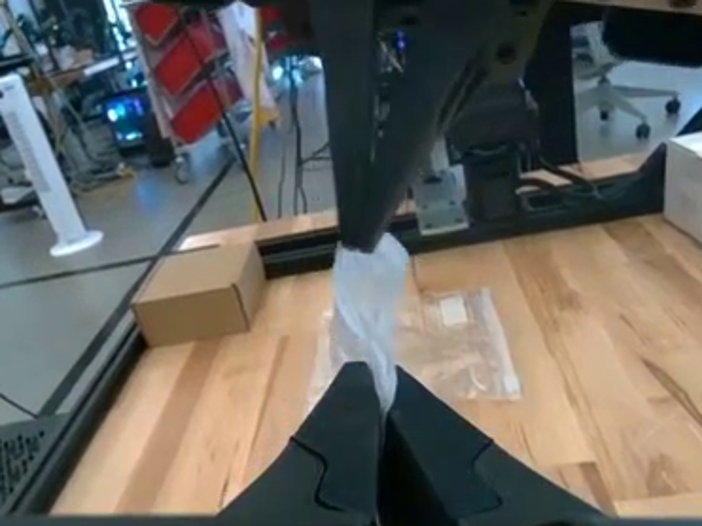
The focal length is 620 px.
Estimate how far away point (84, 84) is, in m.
4.518
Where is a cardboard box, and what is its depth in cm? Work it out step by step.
Location: (197, 298)
Opposite edges: (133, 306), (263, 283)
Size in the image = √((263 - 133)² + (306 - 283)²) = 132 px
Actual size ≈ 13.0 cm
Depth = focal length · actual size / size in the image = 620 · 13.0 / 132 = 61.1 cm
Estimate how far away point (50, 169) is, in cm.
320.2
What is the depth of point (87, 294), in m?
2.720
